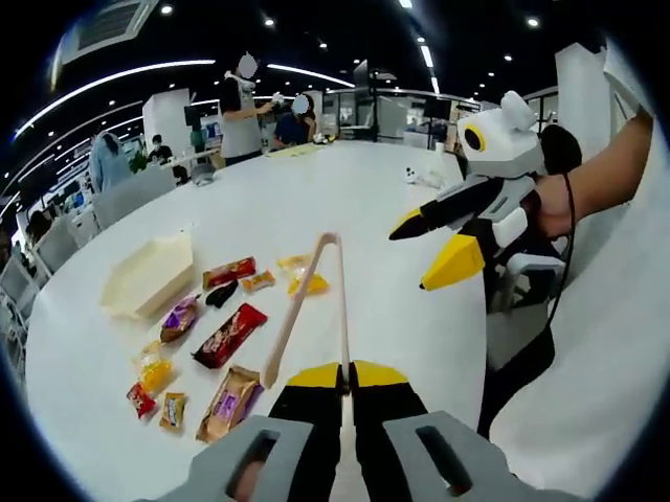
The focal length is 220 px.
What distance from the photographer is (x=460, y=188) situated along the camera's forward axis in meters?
0.21

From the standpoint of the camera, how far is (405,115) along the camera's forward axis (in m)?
4.94

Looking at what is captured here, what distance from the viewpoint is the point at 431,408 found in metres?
0.15

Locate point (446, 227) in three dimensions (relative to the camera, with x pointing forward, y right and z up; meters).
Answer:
(0.411, 0.214, 0.063)

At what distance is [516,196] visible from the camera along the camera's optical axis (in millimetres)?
128

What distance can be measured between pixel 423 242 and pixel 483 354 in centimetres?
22.4

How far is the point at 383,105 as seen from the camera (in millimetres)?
5037

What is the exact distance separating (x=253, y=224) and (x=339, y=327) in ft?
1.00

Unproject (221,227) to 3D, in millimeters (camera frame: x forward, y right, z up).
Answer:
(425, -256, 67)

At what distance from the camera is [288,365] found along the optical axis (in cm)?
18.9

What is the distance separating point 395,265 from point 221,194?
60.2 centimetres

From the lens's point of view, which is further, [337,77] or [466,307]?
[337,77]

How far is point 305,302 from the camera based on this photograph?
25.8 centimetres

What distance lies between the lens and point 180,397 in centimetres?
13.8

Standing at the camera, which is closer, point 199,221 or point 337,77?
point 199,221

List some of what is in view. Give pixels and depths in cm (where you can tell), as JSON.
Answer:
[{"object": "tray", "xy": [147, 274]}, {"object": "snack packets", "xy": [227, 335], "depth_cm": 19.9}]

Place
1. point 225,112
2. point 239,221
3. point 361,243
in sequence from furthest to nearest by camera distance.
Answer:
point 225,112 > point 239,221 > point 361,243

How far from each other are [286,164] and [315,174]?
0.27 m
